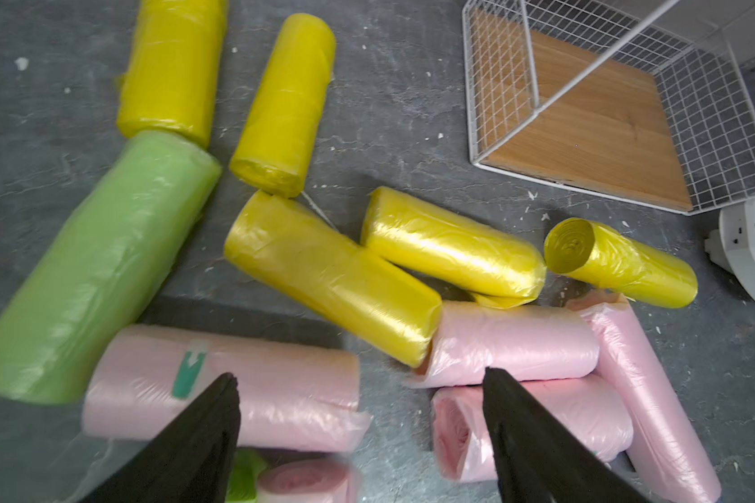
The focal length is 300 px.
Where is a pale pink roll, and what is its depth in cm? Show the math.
Position in the image: (281, 384)
Edge pixels: (92, 378), (358, 401)
Size in pixels = sqrt((358 - 92)**2 + (401 - 378)**2) = 267 px
True size ~ 13.2 cm
Depth = focal length * true size / size in pixels = 300 * 13.2 / 267 = 14.8 cm
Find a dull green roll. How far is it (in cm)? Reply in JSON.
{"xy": [94, 267], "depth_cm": 15.6}
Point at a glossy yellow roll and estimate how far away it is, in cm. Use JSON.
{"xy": [333, 276], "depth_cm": 18.6}
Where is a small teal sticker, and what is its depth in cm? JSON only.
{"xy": [191, 366], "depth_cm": 15.5}
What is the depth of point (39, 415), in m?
0.167
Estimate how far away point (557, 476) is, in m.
0.058
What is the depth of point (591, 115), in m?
0.359
